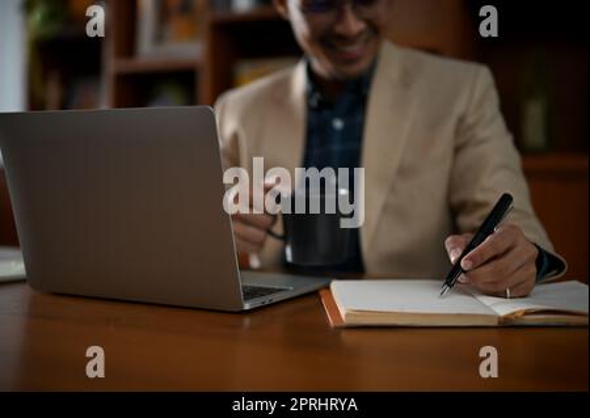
Input: Distance from camera: which is greater, the blazer sleeve at (x=491, y=168) or the notebook page at (x=404, y=298)?
Output: blazer sleeve
Input: Distance from camera: which is greater, the black coffee mug or the black pen?
Output: black coffee mug
Input: The length of the black pen is what in centimeters? Leave out the unit.
Output: 12.6
Input: Measure how far the blazer sleeve at (x=491, y=168) and the laptop keyboard at (x=260, y=291) are from each other. Report lengths in centimeters. Leave out the unit.
Output: 52.2
Input: Q: distance between the black coffee mug at (x=315, y=232) and the notebook page at (x=404, y=298) in centimeters? Leave out the unit.
Output: 20.9
Input: Tell me how wide the black coffee mug is. Report lengths in centimeters. Leave out the unit.
Output: 8.9
Input: How wide does the hand have to open to take the black pen in centimeters? Leave out the unit.
Output: 1.1
